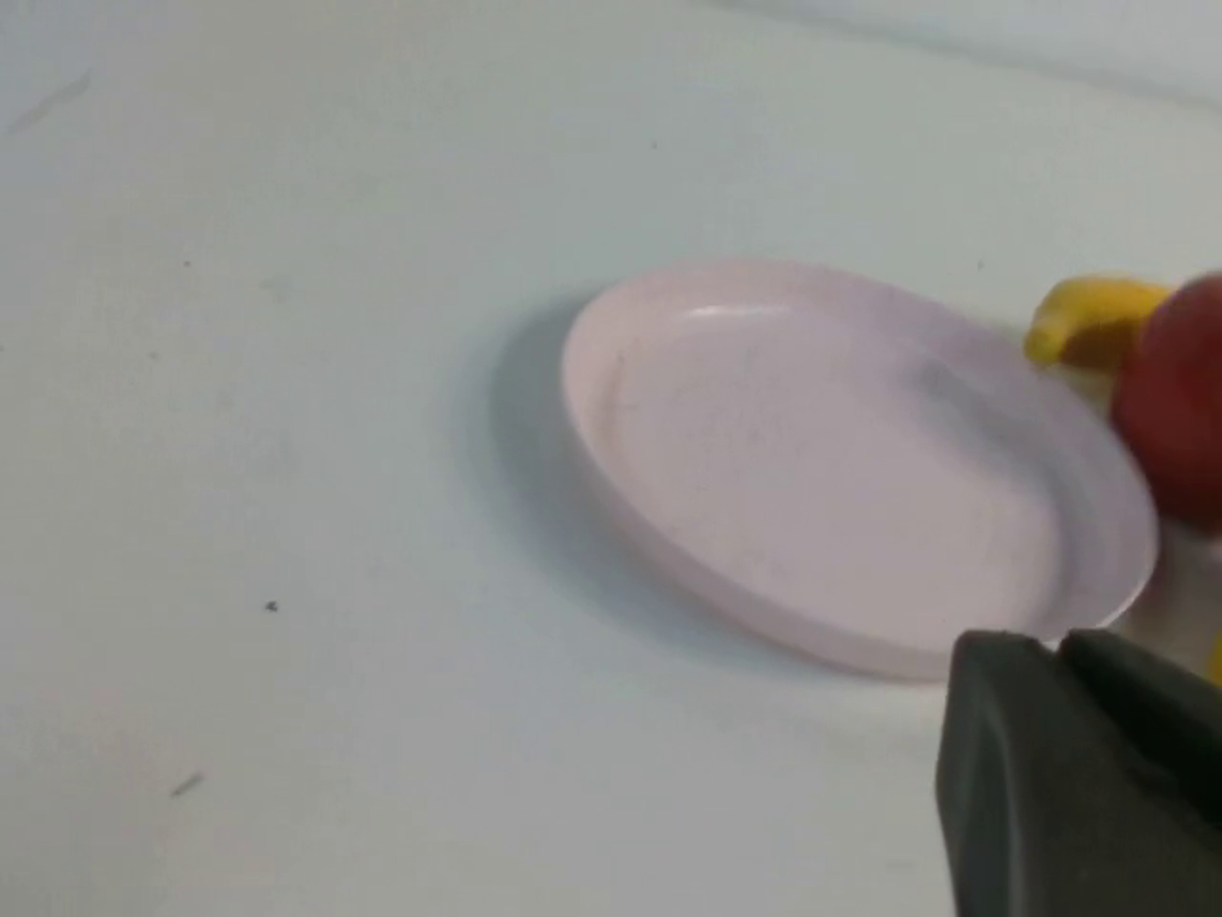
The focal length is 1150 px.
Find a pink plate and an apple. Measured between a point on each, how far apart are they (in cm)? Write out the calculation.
Pink plate: at (850, 469), depth ≈ 36.7 cm
Apple: at (1175, 400), depth ≈ 36.0 cm
Offset in the image plane ≈ 10.1 cm
Depth offset = 36.7 - 36.0 = 0.7 cm
Straight-line distance = sqrt(offset in the image plane^2 + depth offset^2) = sqrt(10.1^2 + 0.7^2) = 10.1 cm
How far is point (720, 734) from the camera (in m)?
0.278
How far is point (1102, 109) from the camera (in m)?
0.691
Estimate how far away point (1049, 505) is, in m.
0.370
